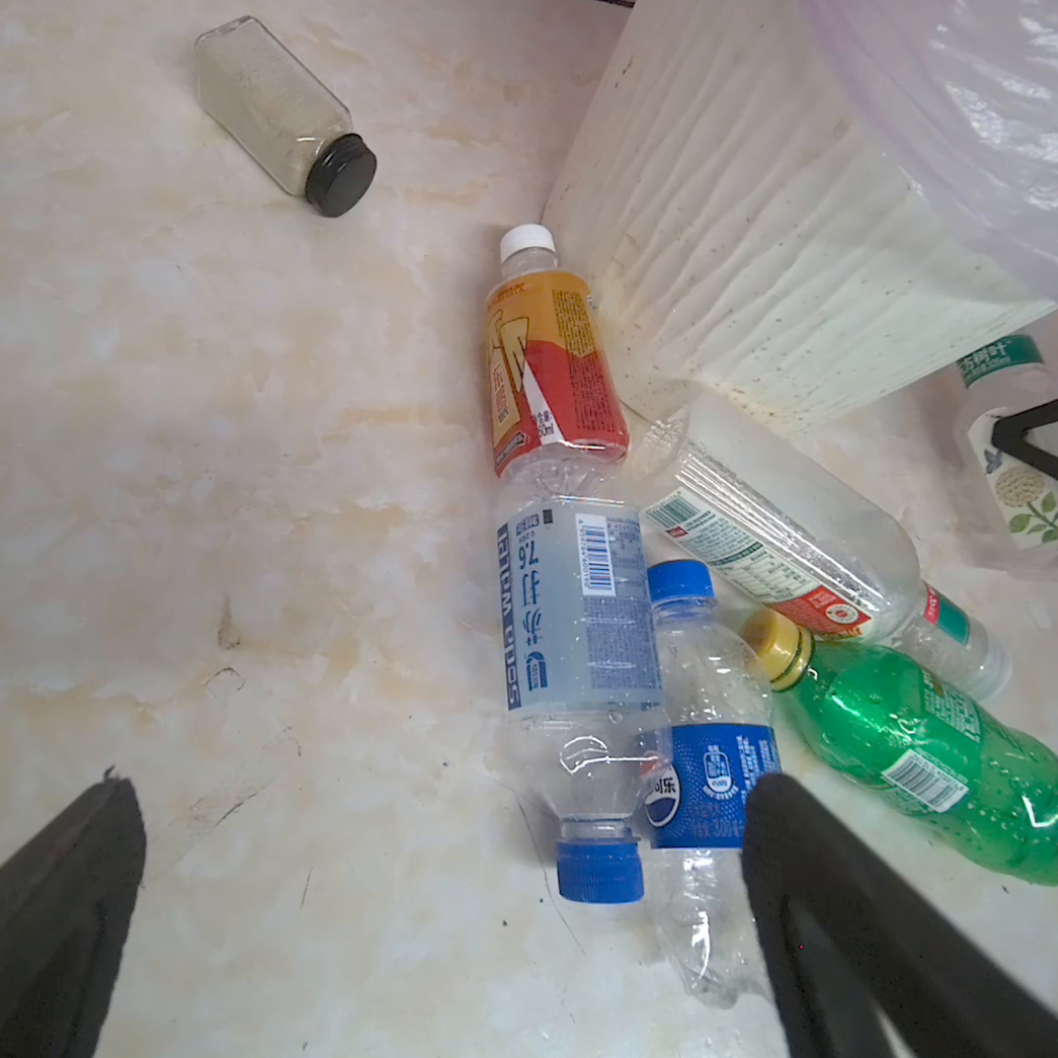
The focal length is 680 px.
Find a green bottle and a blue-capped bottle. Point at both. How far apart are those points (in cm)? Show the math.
Green bottle: at (901, 730), depth ~ 28.8 cm
Blue-capped bottle: at (719, 751), depth ~ 26.3 cm
Difference in the image plane ~ 8.8 cm
Depth difference = 28.8 - 26.3 = 2.5 cm
Total distance = sqrt(difference in the image plane**2 + depth difference**2) = sqrt(8.8**2 + 2.5**2) = 9.1 cm
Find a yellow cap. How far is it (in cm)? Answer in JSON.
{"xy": [780, 642], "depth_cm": 30.1}
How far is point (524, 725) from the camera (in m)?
0.268
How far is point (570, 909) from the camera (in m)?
0.276
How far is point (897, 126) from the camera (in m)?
0.198
